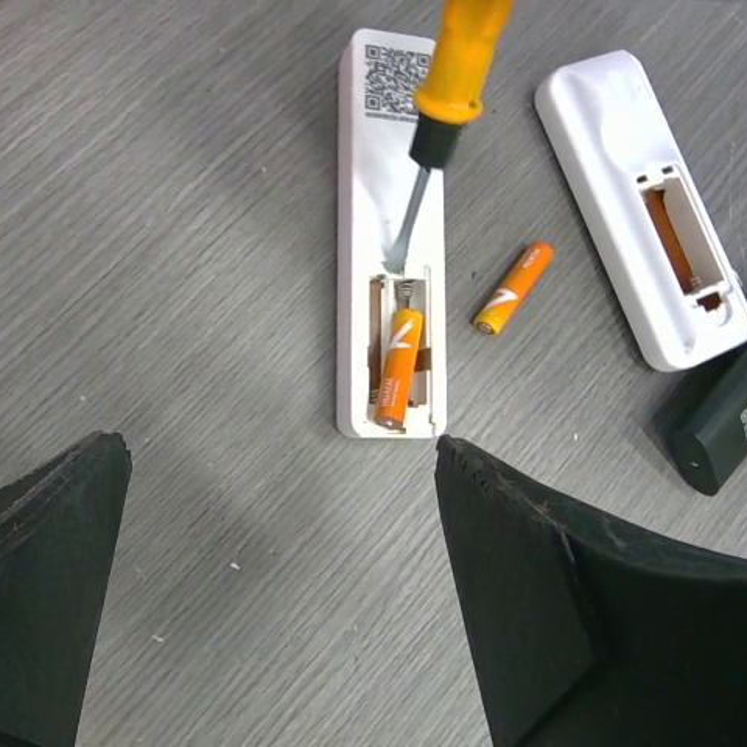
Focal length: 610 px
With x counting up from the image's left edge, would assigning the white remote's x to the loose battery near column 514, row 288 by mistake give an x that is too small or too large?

Too small

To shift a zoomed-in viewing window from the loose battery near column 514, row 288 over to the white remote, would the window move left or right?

Left

